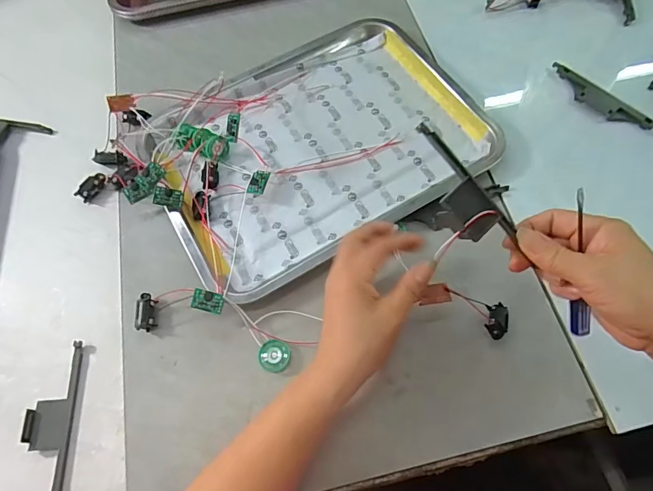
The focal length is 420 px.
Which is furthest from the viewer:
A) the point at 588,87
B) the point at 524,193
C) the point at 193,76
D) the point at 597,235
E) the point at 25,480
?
the point at 193,76

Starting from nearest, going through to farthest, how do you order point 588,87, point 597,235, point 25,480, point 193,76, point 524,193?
point 597,235
point 25,480
point 524,193
point 588,87
point 193,76

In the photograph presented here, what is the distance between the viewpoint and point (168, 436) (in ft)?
1.21

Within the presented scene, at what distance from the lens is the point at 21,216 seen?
0.47 m

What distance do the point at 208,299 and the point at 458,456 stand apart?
255 mm

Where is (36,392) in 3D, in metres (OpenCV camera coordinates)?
(-0.262, 0.133, 0.385)

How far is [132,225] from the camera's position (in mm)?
455

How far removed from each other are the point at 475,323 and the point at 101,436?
349 millimetres

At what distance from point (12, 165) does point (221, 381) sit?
0.36 meters

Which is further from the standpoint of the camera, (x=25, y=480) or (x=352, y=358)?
(x=25, y=480)

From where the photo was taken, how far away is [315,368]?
31.5 cm

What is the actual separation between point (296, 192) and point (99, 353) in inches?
9.79

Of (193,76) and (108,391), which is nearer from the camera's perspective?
(108,391)

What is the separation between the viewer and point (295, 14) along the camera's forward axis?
23.22 inches

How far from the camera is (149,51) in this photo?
57.0 cm

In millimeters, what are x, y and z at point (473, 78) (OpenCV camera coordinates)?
(180, -204, 520)

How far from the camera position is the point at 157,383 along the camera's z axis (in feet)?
1.27

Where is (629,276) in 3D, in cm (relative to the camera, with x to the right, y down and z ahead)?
(19.2, 2.0, 26.9)

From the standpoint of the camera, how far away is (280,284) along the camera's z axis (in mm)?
401

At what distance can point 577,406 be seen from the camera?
360 millimetres

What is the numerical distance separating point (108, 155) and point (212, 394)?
0.958 feet

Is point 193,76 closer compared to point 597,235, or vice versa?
point 597,235

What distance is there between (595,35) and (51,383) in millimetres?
729
